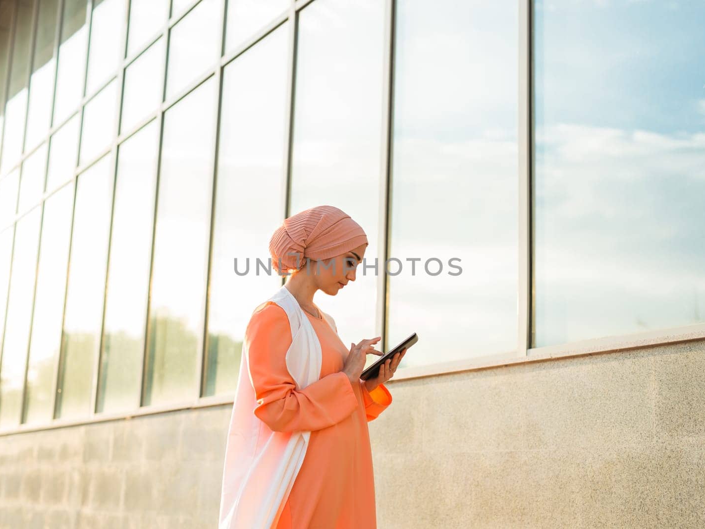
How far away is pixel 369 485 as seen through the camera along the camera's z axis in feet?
10.6

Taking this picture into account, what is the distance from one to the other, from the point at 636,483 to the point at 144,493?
5599 mm

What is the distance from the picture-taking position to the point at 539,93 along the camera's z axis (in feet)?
16.8

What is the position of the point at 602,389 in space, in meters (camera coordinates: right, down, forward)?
(1.10, 0.55, 4.18)

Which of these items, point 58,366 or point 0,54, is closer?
point 58,366

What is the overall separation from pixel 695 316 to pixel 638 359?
0.97 ft

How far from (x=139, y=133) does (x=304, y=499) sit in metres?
7.93

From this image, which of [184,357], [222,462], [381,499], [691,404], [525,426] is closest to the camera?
[691,404]

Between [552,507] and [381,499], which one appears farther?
[381,499]

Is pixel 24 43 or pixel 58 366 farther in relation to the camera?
pixel 24 43

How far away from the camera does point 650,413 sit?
12.9ft

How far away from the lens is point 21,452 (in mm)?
11918

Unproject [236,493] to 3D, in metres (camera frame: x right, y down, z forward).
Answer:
(-0.38, 0.74, 3.07)

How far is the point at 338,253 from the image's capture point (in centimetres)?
333

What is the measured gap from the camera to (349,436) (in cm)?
321

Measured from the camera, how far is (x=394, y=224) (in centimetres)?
612

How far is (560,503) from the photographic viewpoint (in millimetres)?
4307

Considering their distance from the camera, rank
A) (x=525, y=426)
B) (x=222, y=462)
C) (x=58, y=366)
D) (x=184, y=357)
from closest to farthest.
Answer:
(x=525, y=426) < (x=222, y=462) < (x=184, y=357) < (x=58, y=366)

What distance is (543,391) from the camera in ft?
14.8

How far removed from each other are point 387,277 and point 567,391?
1950mm

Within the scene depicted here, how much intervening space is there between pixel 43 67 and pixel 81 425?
653cm

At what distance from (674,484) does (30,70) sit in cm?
1334

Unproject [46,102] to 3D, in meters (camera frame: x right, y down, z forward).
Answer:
(-4.50, -2.38, 13.90)
